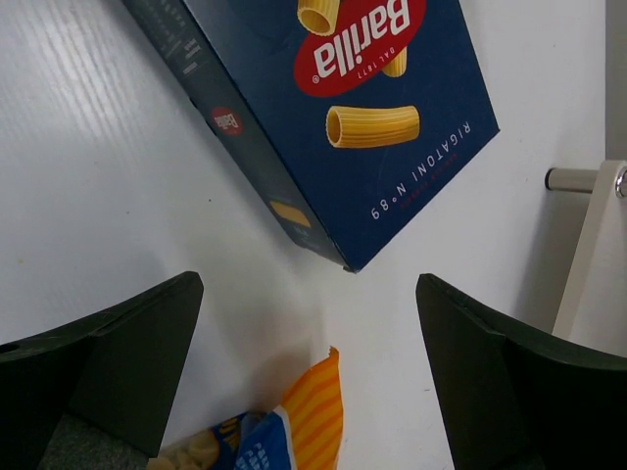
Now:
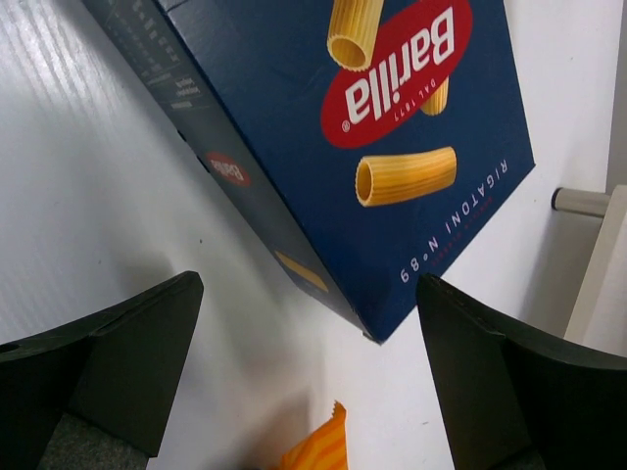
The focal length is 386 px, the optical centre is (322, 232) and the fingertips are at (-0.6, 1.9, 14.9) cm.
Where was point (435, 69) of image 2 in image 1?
[393, 38]
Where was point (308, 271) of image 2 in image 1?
[293, 210]
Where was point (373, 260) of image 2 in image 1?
[343, 196]
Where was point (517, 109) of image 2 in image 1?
[476, 78]
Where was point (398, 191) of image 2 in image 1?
[365, 138]
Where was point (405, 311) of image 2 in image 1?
[377, 246]
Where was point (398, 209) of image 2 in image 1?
[366, 154]
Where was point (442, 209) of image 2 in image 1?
[408, 159]
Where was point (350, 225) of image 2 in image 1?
[324, 164]
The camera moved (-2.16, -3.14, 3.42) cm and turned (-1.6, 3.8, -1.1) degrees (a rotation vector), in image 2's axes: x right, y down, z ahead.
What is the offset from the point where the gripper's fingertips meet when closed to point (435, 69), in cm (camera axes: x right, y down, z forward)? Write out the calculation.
Same point in image 1: (393, 38)
Lens distortion: small
Without the rotation = (393, 38) rotated by (1.6, -3.8, 1.1) degrees = (371, 28)
Parallax in x = 371 − 435 = -64 px
Pixels from centre = 371 − 322 = 49 px
Depth = (focal length × move right − pixels from centre × move ahead) ÷ parallax = (386 × (-2.16) − 49 × 3.42) ÷ (-64) = (-833.76 − 167.58) ÷ (-64) = -1001.34 ÷ (-64) = 15.6 cm
Right of the camera = (x − centre x) × depth ÷ focal length = (435 − 322) × 15.6 ÷ 386 = 4.6 cm
Down from the camera = (y − centre y) × depth ÷ focal length = (69 − 232) × 15.6 ÷ 386 = -6.6 cm
Offset = (right, down, depth) − fingertips = (4.6, -6.6, 15.6) − (-0.6, 1.9, 14.9) = (5.2, -8.5, 0.7) cm
If I closed now, would that point be between the fingertips? no
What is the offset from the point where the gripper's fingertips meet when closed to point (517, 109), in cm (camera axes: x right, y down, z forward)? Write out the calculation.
Same point in image 1: (476, 78)
Lens distortion: small
Without the rotation = (476, 78) rotated by (1.6, -3.8, 1.1) degrees = (452, 72)
Parallax in x = 452 − 517 = -65 px
Pixels from centre = 452 − 322 = 130 px
Depth = (focal length × move right − pixels from centre × move ahead) ÷ parallax = (386 × (-2.16) − 130 × 3.42) ÷ (-65) = (-833.76 − 444.6) ÷ (-65) = -1278.36 ÷ (-65) = 19.7 cm
Right of the camera ≈ 10.1 cm
Down from the camera ≈ -6.4 cm
Offset = (right, down, depth) − fingertips = (10.1, -6.4, 19.7) − (-0.6, 1.9, 14.9) = (10.7, -8.3, 4.8) cm
If I closed now, would that point be between the fingertips? no
